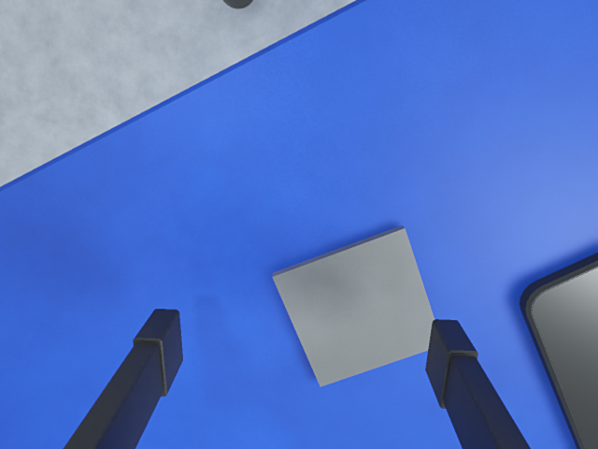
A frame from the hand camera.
From the viewpoint of this photo, the tile located at (358, 306) is 180 millimetres away.
In this image, the depth of the surface at (270, 2) is roughly 1001 millimetres.
In camera coordinates, the surface at (105, 209) has a depth of 170 millimetres.
Of the two, the surface at (73, 179) and the surface at (98, 28), the farther is the surface at (98, 28).
The distance between the camera and the surface at (1, 108) comes out to 1057 millimetres.
